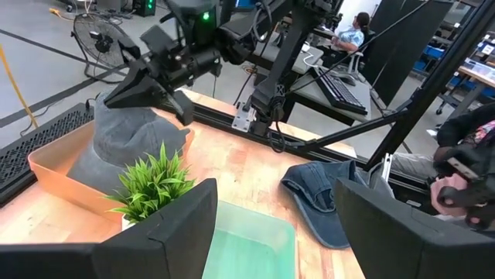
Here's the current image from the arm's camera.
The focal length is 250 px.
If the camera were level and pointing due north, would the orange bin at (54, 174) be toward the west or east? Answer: west
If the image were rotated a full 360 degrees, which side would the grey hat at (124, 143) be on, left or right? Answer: left
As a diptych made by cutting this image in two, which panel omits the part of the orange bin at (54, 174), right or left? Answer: right
